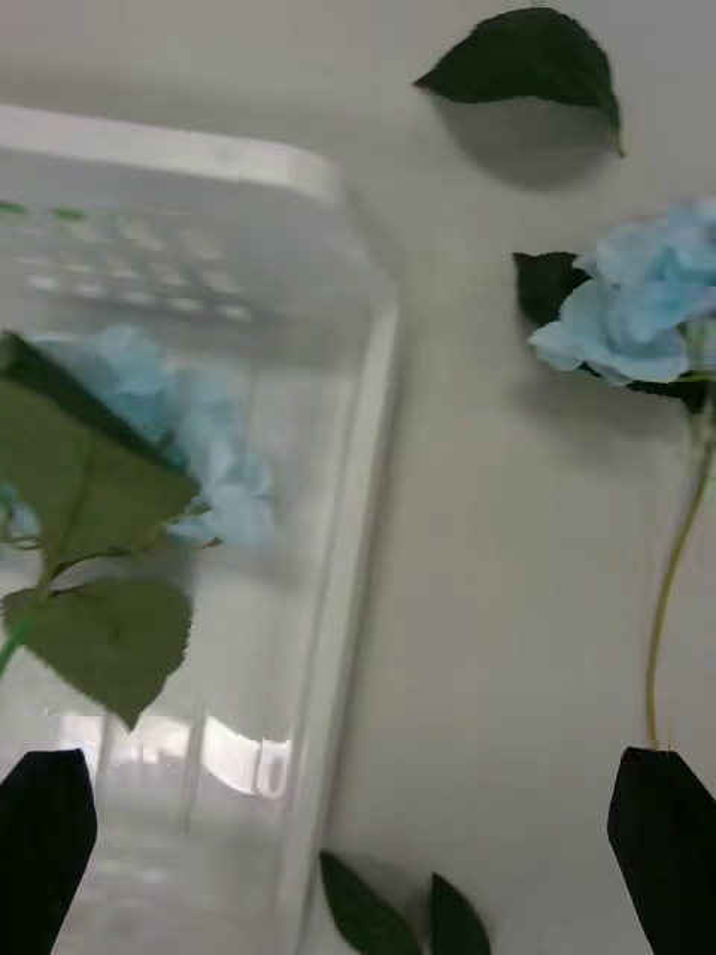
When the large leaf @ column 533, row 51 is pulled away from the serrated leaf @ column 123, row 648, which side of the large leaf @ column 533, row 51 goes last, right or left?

left

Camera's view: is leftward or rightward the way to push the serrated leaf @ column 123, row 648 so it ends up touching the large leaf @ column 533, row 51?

rightward

